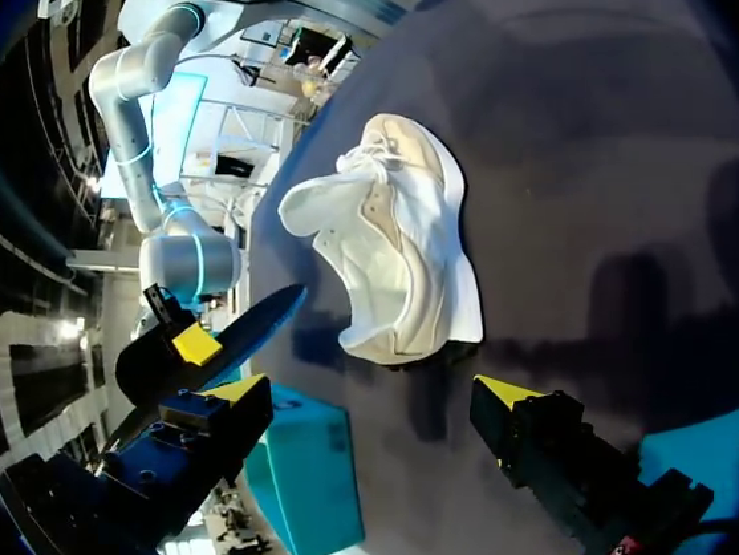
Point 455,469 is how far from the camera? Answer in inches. 9.6 in.
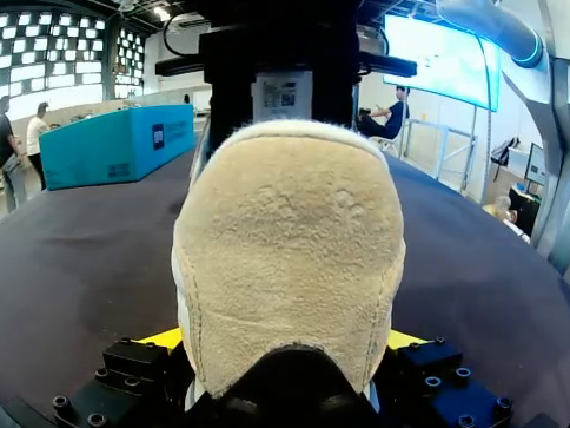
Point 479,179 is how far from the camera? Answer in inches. 99.2 in.
